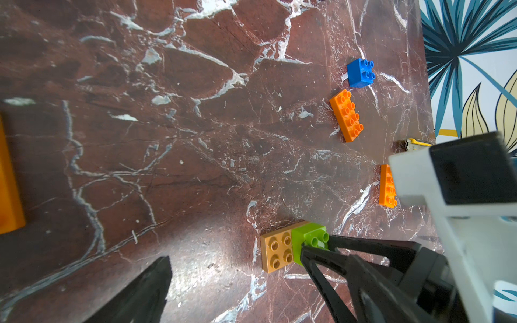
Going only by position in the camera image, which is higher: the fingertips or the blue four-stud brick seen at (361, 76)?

the blue four-stud brick seen at (361, 76)

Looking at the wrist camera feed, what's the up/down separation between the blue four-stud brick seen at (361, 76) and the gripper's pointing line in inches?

up by 2.8 inches

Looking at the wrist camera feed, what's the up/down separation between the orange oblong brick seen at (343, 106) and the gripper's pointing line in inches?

up by 1.5 inches

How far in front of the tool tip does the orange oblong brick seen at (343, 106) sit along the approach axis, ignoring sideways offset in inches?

about 7.6 inches

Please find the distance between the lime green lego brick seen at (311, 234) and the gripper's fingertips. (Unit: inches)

about 3.9 inches

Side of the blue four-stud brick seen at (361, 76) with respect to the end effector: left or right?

right

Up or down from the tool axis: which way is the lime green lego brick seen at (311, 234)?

down

